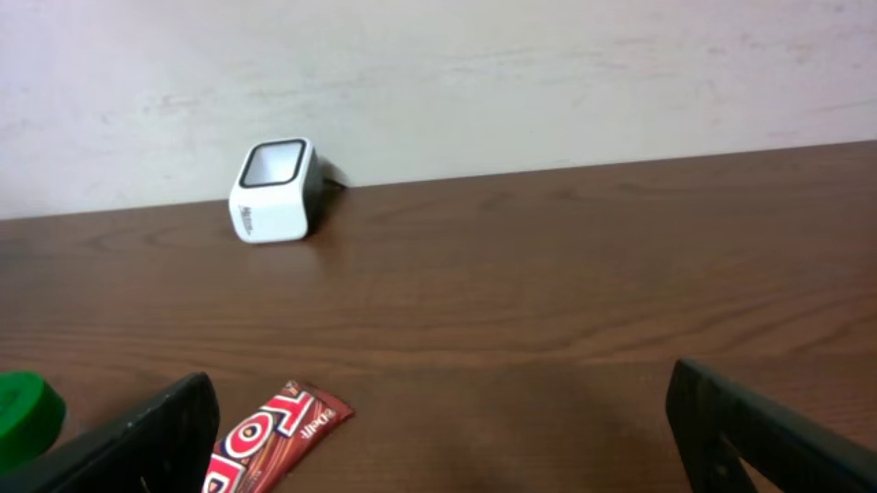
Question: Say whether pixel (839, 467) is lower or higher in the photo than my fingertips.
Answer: lower

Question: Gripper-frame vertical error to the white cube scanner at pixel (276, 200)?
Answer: 0.083 m down

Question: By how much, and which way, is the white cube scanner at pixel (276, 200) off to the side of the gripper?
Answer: 0.172 m left

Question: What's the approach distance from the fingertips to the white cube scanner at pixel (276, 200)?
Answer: 0.378 m

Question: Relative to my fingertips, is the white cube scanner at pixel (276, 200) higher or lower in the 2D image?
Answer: higher

